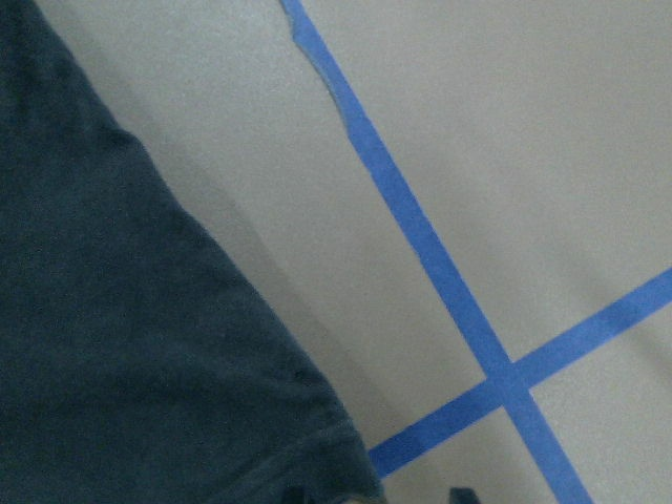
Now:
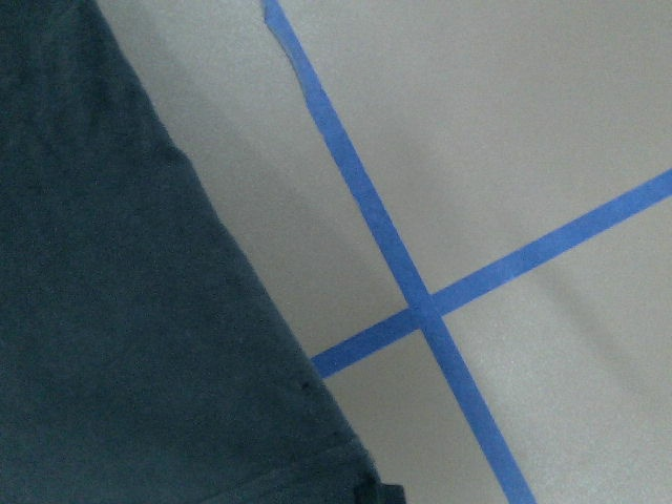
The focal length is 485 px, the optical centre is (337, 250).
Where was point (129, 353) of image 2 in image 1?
[144, 459]
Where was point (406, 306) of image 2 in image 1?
[485, 378]
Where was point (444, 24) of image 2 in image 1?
[506, 36]
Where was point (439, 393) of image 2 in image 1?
[532, 485]
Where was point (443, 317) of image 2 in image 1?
[530, 390]
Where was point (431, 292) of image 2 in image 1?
[513, 360]
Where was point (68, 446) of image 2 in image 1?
out of view
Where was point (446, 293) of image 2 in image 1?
[532, 359]
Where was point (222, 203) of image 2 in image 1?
[251, 260]
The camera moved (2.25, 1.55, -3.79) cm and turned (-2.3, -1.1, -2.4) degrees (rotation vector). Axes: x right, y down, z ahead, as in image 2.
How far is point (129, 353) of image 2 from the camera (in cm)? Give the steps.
Same point in image 1: (144, 459)
Lens distortion: small
Without the rotation = (144, 459) rotated by (2.3, 1.1, 2.4) degrees = (150, 427)
Parallax in y = 427 - 353 = 74 px
Pixels from centre = 427 - 250 = 177 px
Depth = (focal length · move down - pixels from centre · move ahead) / parallax = (485 · 1.55 - 177 · (-3.79)) / 74 = (751.75 - (-670.83)) / 74 = 1422.58 / 74 = 19.2 cm
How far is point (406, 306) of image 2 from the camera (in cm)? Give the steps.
Same point in image 1: (485, 378)
Lens distortion: small
Without the rotation = (485, 378) rotated by (2.3, 1.1, 2.4) degrees = (489, 364)
Parallax in x = 489 - 406 = 83 px
Pixels from centre = 489 - 337 = 152 px
Depth = (focal length · move right - pixels from centre · move ahead) / parallax = (485 · 2.25 - 152 · (-3.79)) / 83 = (1091.25 - (-576.08)) / 83 = 1667.33 / 83 = 20.1 cm
